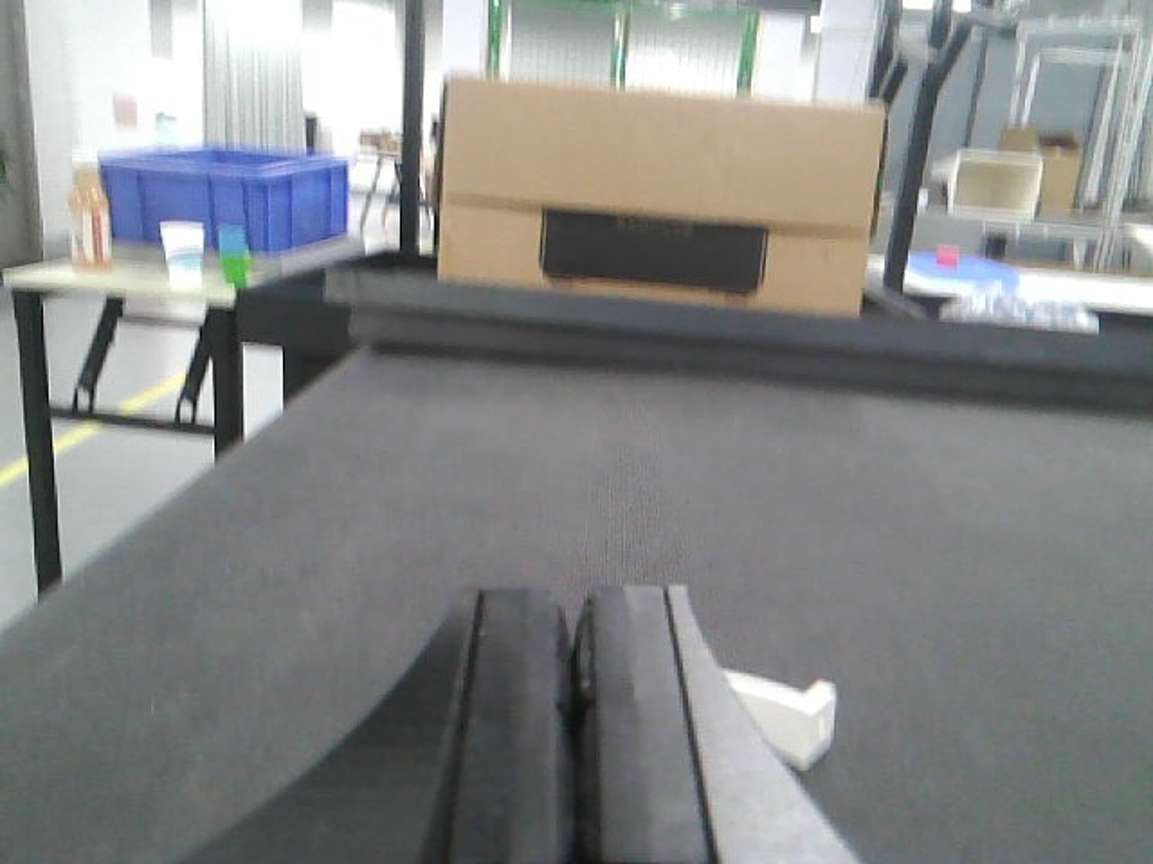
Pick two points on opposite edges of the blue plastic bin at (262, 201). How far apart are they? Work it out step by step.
Actual size ≈ 47.4 cm
Edges: (107, 194), (348, 206)
Size in the image = √((348 - 107)² + (206 - 194)²) = 241 px
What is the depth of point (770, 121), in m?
0.925
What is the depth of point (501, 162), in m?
0.939
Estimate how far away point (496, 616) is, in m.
0.105
